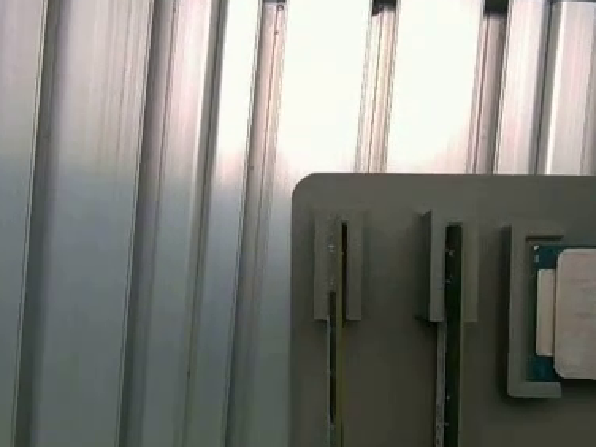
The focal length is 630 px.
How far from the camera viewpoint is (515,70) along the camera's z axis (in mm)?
228

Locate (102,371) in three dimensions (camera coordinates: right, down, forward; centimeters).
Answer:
(-7.2, 5.5, 22.7)

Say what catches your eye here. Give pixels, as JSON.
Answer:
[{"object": "outer ram", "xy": [336, 357]}]

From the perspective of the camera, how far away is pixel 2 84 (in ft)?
0.78

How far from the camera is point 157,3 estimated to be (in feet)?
0.79

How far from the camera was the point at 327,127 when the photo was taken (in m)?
0.23

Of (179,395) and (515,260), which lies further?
(179,395)

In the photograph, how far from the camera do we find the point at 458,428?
18.7 centimetres

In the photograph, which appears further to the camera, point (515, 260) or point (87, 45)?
point (87, 45)

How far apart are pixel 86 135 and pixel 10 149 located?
29 millimetres

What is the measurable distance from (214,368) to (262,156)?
0.08 m

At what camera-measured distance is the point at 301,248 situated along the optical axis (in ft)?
0.72

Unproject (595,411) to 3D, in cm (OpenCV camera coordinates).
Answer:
(10.3, 6.5, 20.7)

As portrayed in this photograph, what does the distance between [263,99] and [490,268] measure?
0.333ft

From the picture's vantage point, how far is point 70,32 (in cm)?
23.9

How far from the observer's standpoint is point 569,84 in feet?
0.74

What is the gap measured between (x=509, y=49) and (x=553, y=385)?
119 mm
